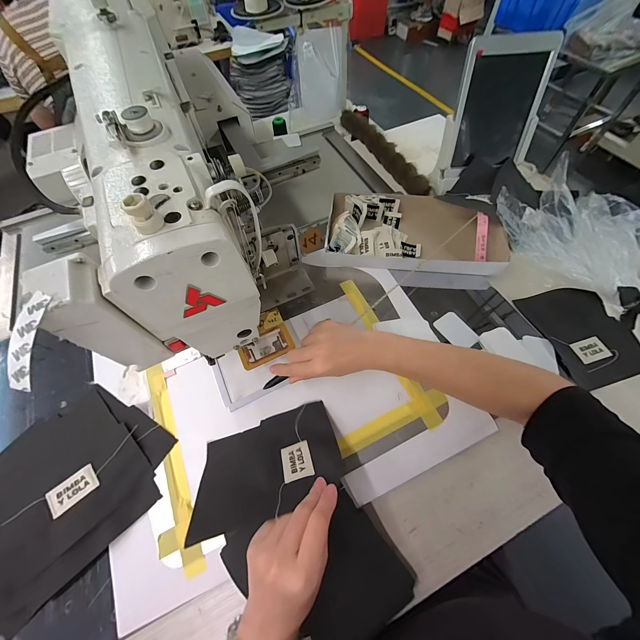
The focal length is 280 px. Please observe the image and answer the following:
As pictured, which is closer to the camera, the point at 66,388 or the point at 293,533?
the point at 293,533

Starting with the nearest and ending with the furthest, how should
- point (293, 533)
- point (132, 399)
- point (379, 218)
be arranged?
point (293, 533)
point (132, 399)
point (379, 218)

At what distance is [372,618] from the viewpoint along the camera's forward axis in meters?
0.294

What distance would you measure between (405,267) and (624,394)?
37.5cm

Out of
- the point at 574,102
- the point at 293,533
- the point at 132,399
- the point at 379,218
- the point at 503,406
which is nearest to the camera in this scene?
the point at 293,533

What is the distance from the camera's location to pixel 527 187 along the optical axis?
0.564 meters

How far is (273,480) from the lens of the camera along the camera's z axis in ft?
1.019

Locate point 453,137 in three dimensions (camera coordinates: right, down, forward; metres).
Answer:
(0.250, -0.342, 0.518)

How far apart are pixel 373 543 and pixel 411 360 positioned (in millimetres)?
218

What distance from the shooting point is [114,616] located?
0.297 meters

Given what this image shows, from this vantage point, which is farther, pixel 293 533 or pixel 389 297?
pixel 389 297

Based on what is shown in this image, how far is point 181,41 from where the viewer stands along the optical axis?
1.340 m

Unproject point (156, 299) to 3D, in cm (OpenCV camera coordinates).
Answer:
(-13.1, -1.7, 22.3)

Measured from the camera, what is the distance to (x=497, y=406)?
12.57 inches

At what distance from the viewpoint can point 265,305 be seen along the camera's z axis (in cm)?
43.7

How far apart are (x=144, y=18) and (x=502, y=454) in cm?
86.2

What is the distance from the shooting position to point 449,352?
34.0cm

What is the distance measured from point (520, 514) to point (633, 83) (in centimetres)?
249.5

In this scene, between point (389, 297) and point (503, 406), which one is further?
point (389, 297)

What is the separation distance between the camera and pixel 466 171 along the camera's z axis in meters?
0.548

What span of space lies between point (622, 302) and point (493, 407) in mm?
307

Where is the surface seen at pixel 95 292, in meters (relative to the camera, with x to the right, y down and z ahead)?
(-0.168, -0.020, 0.207)

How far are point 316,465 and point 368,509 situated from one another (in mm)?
102
